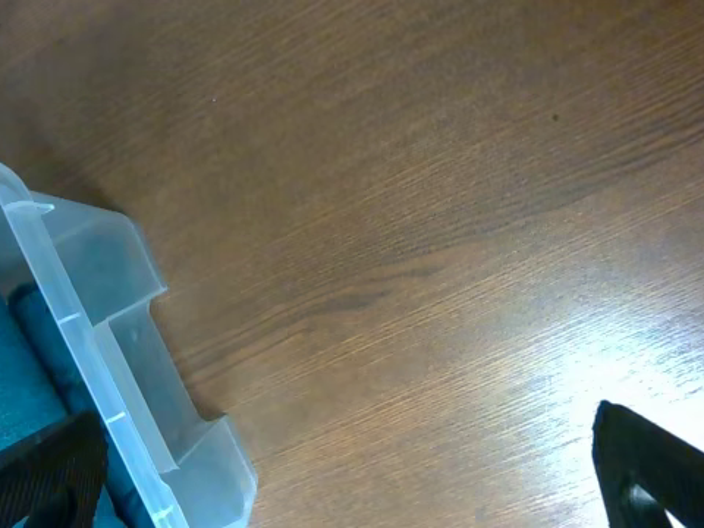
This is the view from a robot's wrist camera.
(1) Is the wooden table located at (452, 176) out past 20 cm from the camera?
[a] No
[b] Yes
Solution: [b]
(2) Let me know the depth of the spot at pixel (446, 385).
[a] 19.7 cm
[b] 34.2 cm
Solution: [b]
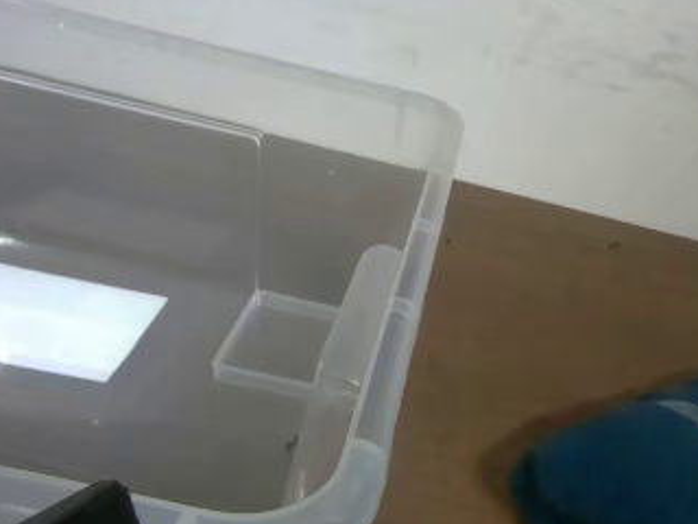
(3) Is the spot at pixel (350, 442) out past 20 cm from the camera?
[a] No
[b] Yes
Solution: [a]
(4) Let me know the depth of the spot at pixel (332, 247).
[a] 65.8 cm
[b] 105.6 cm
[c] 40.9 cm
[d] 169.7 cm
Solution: [c]
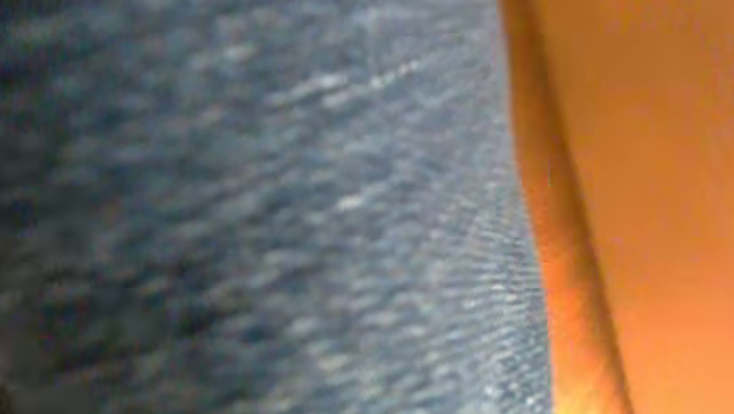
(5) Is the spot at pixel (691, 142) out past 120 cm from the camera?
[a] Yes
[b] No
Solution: [b]
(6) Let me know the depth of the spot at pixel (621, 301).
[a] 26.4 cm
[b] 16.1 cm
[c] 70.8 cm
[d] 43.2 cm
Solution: [c]
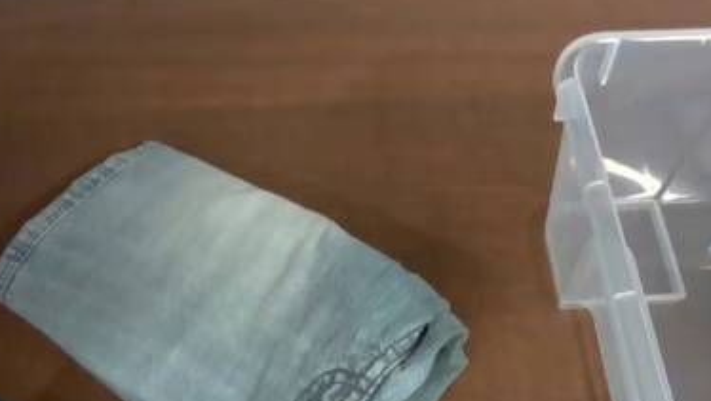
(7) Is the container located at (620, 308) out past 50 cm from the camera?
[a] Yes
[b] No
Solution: [b]
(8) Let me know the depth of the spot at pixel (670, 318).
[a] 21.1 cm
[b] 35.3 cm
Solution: [b]
